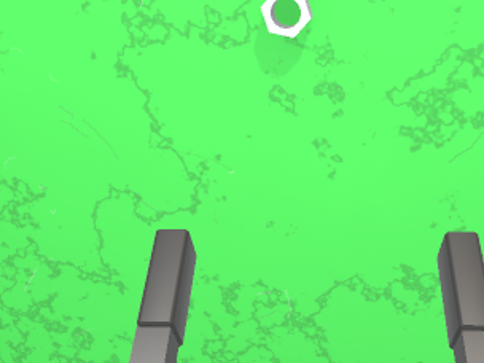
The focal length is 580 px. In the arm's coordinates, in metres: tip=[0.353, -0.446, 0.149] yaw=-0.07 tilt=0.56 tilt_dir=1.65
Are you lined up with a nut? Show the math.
Nut: pixel (271, 15)
Going straight down, the gripper lands at: (333, 158)
Error right in the picture ≈ -0.018 m
Error up in the picture ≈ 0.045 m
Picture right, in the arm's axes = (cos(yaw), sin(yaw)) = (cos(-0.07), sin(-0.07)) = (0.998, -0.070)
Picture up, in the arm's axes = (-sin(yaw), cos(yaw)) = (0.070, 0.998)
Move = error right × picture right + error up × picture up = -0.018 × (0.998, -0.070) + 0.045 × (0.070, 0.998) = (-0.015, 0.046) m
Goal = tip + move = (0.353, -0.446) + (-0.015, 0.046) = (0.338, -0.400) m
Distance to move = √((-0.015)² + 0.046²) = 0.048 m
Lined up (within 0.02 m)? 0.048 ≥ 0.02, so no
